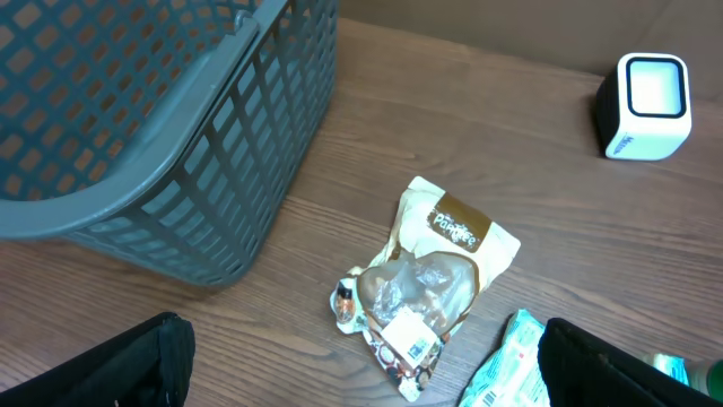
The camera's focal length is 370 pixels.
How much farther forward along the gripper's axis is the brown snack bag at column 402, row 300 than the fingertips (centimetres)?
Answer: About 23.4 cm.
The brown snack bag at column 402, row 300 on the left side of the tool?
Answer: No.
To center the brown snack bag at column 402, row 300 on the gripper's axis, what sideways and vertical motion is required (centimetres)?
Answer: Right by 4.2 cm; down by 18.9 cm.
